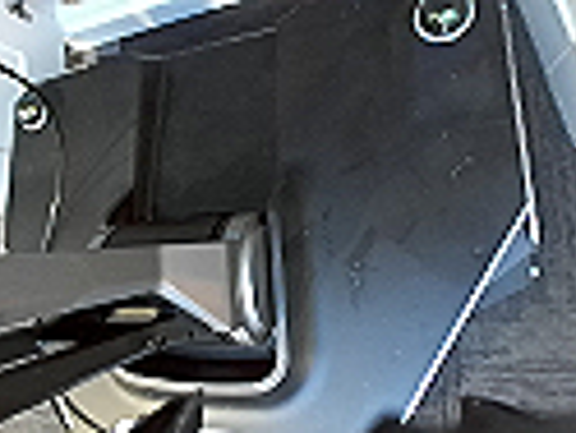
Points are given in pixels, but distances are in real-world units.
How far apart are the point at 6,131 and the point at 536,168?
854mm

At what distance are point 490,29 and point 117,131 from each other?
43.6cm

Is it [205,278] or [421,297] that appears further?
[421,297]

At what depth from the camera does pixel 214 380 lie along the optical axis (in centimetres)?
41.1

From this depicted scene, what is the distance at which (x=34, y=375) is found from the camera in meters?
0.184

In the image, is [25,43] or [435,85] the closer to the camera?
[435,85]

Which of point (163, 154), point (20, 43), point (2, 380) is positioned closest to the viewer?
point (2, 380)

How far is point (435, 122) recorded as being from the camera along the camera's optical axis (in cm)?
40.0

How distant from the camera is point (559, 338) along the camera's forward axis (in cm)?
61.0

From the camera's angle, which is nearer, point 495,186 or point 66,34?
point 495,186

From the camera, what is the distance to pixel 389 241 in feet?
1.296

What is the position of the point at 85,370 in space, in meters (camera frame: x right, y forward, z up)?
(-0.109, 0.209, -0.083)

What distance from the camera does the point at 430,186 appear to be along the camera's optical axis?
39.2 cm

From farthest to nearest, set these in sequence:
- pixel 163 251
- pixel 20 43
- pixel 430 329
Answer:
pixel 20 43 → pixel 430 329 → pixel 163 251

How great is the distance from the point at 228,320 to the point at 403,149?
23.4cm

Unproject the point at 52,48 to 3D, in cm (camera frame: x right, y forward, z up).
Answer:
(-45.6, 75.1, 32.7)

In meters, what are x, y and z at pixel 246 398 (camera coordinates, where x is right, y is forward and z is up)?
(-0.043, 0.406, -0.186)

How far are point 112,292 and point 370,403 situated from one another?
0.882 ft

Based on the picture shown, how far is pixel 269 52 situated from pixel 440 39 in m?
0.205

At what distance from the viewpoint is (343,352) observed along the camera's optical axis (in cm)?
39.1

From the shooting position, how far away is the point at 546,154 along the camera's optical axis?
619mm

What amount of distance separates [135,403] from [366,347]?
0.267 m

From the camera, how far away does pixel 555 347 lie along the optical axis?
61.1 centimetres
